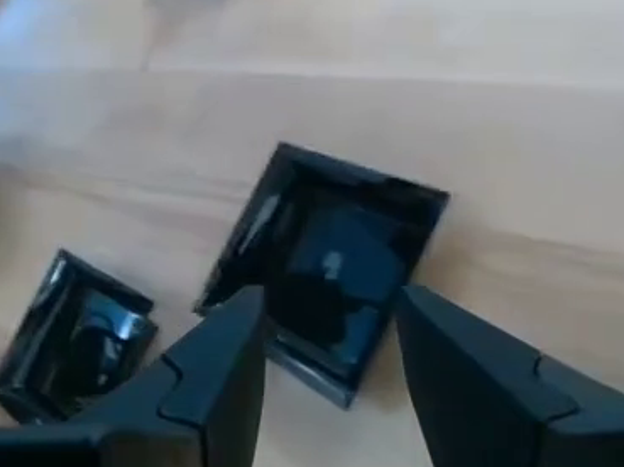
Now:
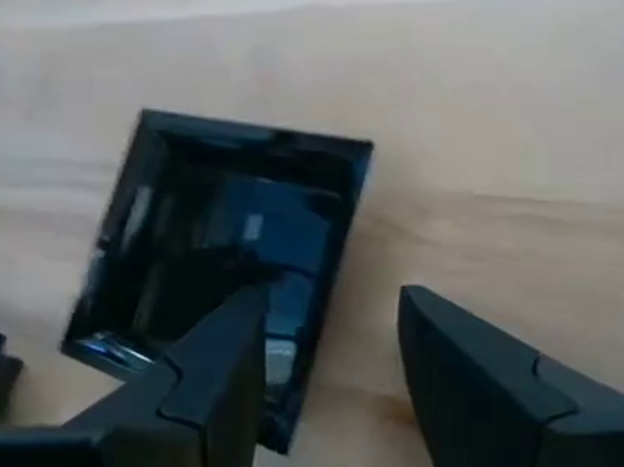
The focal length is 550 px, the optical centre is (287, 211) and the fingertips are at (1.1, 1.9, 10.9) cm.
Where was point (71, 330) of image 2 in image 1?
[202, 307]
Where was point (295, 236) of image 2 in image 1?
[381, 255]
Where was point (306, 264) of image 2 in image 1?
[387, 277]
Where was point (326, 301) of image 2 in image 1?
[393, 305]
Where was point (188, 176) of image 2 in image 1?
[308, 199]
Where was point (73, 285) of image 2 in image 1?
[207, 272]
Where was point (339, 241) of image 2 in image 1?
[413, 262]
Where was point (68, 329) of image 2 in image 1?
[200, 305]
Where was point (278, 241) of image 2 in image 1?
[367, 257]
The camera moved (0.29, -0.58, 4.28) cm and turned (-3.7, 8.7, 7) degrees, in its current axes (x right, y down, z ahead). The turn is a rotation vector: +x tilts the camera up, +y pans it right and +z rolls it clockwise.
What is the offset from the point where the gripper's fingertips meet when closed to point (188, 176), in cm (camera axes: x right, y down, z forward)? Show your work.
Same point in image 1: (308, 199)
Lens distortion: small
With the camera's turn undone = (308, 199) rotated by (3.7, -8.7, -7) degrees = (220, 166)
Shift in x = 220 - 188 = 32 px
Pixels from centre = 220 - 287 = -67 px
Depth = (focal length * move right - pixels from centre * move ahead) / shift = (550 * 0.29 - (-67) * 4.28) / 32 = (159.5 - (-286.76)) / 32 = 446.26 / 32 = 13.9 cm
Right of the camera = (x - centre x) * depth / focal length = (188 - 287) * 13.9 / 550 = -2.5 cm
Down from the camera = (y - centre y) * depth / focal length = (176 - 211) * 13.9 / 550 = -0.9 cm
From the fingertips = (right, down, depth) - fingertips = (-2.5, -0.9, 13.9) - (1.1, 1.9, 10.9) = (-3.6, -2.8, 3.0) cm
If I closed now, would that point be between the fingertips? no
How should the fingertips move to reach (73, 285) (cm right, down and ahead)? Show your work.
Same point in image 1: (207, 272)
Lens distortion: small
With the camera's turn undone = (207, 272) rotated by (3.7, -8.7, -7) degrees = (126, 252)
Shift in x = 126 - 73 = 53 px
Pixels from centre = 126 - 287 = -161 px
Depth = (focal length * move right - pixels from centre * move ahead) / shift = (550 * 0.29 - (-161) * 4.28) / 53 = (159.5 - (-689.08)) / 53 = 848.58 / 53 = 16.0 cm
Right of the camera = (x - centre x) * depth / focal length = (73 - 287) * 16.0 / 550 = -6.2 cm
Down from the camera = (y - centre y) * depth / focal length = (285 - 211) * 16.0 / 550 = 2.2 cm
From the fingertips = (right, down, depth) - fingertips = (-6.2, 2.2, 16.0) - (1.1, 1.9, 10.9) = (-7.3, 0.3, 5.1) cm
If I closed now, would that point be between the fingertips? no
